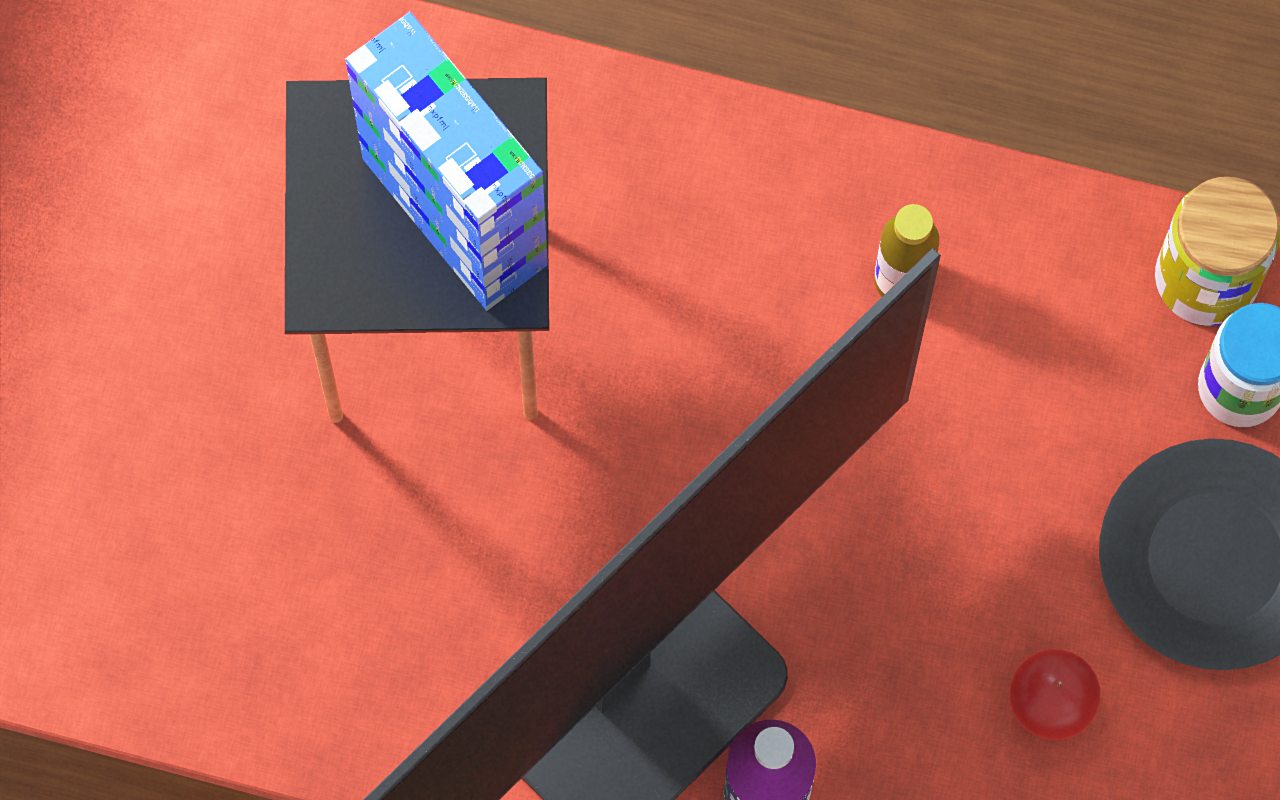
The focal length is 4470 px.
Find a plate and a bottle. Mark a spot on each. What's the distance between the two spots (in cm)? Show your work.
Plate: at (1198, 553), depth ≈ 365.4 cm
Bottle: at (770, 763), depth ≈ 339.1 cm
Gap in the image plane ≈ 38.8 cm
Depth gap = 365.4 − 339.1 = 26.3 cm
Distance = √(gap in the image plane² + depth gap²) = √(38.8² + 26.3²) = 46.9 cm
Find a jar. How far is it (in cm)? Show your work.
Pixel: (1217, 250)
Edges: (1168, 229), (1266, 271)
Size in the image = √((1266 − 1168)² + (271 − 229)²) = 107 px
Actual size ≈ 8.5 cm
Depth = focal length × actual size / size in the image = 4470 × 8.5 / 107 = 355.1 cm
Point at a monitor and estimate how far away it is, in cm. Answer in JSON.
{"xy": [658, 611], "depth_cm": 339.2}
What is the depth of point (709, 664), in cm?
362.1
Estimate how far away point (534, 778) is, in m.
3.595
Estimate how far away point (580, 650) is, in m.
3.259
